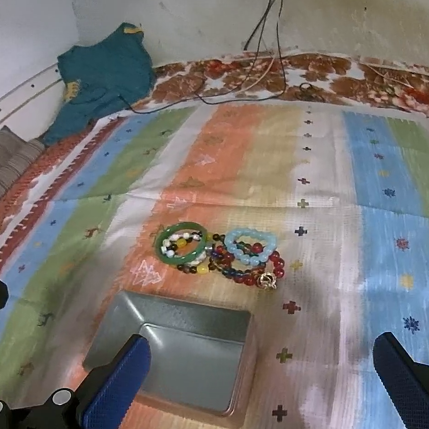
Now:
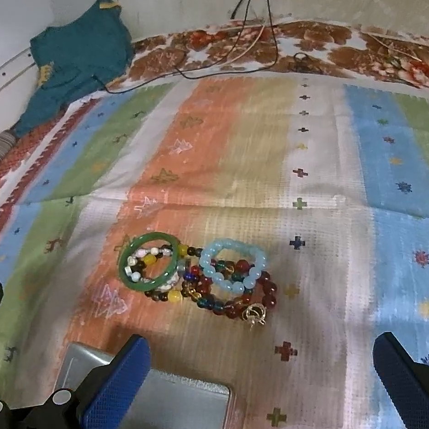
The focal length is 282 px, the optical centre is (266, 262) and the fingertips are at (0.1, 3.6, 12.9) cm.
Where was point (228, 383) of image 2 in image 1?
[244, 330]
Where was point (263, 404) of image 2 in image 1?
[273, 346]
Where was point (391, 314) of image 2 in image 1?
[377, 284]
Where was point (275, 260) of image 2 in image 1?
[283, 243]
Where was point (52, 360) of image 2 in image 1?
[90, 318]
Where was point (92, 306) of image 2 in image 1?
[130, 276]
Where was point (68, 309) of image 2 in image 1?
[108, 279]
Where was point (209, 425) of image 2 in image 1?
[228, 362]
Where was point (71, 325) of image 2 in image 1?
[111, 291]
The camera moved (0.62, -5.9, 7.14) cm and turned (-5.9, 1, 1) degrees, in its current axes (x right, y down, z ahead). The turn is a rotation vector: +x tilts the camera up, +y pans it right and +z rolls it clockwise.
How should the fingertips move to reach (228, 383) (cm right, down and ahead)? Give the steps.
Match in image 1: (244, 330)
Lens distortion: too large to triangulate
Estimated depth: about 22.2 cm
Right of the camera: about -3.2 cm
Down from the camera: about 10.3 cm
Offset = (right, down, depth) - fingertips = (-3.2, 10.3, 22.2) - (0.1, 3.6, 12.9) = (-3.3, 6.7, 9.3) cm
Would the fingertips close on that exact spot? no
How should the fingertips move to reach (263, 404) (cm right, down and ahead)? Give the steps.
Match in image 1: (273, 346)
Lens distortion: too large to triangulate
Estimated depth: about 20.5 cm
Right of the camera: about -0.2 cm
Down from the camera: about 11.4 cm
Offset = (right, down, depth) - fingertips = (-0.2, 11.4, 20.5) - (0.1, 3.6, 12.9) = (-0.3, 7.8, 7.6) cm
Would the fingertips close on that exact spot? no
